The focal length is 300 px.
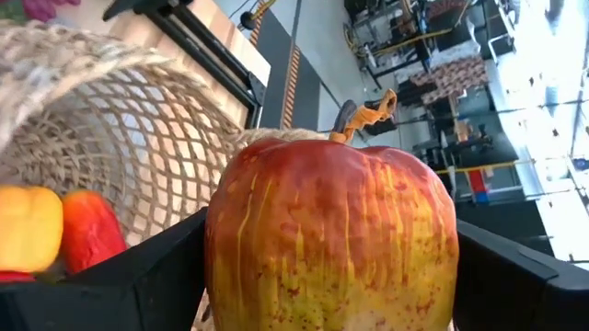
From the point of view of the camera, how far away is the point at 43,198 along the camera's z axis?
27.2 cm

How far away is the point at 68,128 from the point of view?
0.357m

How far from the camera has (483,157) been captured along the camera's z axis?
247.0 centimetres

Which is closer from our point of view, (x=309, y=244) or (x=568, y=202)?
(x=309, y=244)

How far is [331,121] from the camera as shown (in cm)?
308.2

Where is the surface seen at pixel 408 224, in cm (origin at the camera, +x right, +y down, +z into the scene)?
(2.7, 1.4, 7.1)

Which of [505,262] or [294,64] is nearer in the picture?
[505,262]

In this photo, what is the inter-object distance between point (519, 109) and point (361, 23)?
2.395 meters

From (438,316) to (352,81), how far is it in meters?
4.073

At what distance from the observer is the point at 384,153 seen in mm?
85

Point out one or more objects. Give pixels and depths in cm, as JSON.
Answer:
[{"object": "red-yellow apple", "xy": [332, 241], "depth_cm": 6.7}]

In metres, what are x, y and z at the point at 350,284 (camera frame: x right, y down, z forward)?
(0.013, 0.026, 0.067)

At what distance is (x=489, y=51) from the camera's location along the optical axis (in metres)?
3.807

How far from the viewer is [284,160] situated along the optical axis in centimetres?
7.6

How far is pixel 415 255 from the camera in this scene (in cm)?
7.0

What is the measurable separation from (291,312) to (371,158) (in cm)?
4.3

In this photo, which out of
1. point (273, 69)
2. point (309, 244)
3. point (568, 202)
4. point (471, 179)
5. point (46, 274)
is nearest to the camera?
point (309, 244)

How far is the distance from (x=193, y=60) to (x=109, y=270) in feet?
1.877
